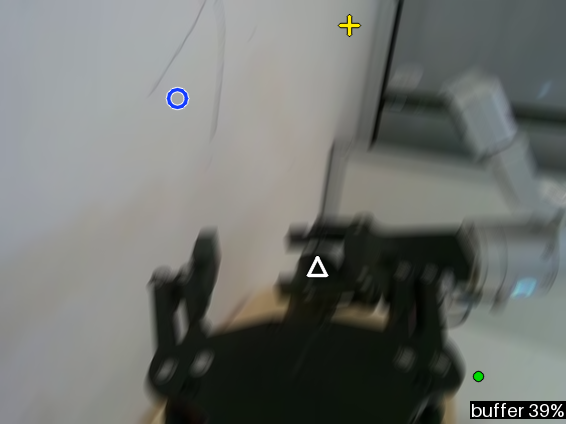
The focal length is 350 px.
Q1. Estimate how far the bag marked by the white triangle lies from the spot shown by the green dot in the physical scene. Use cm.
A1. About 65.0 centimetres

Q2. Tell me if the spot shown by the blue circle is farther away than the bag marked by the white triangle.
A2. Nope

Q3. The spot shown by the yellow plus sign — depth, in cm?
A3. About 65.9 centimetres

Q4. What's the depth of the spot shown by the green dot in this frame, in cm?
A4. About 72.4 centimetres

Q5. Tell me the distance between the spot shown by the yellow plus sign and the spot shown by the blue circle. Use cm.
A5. About 53.9 centimetres

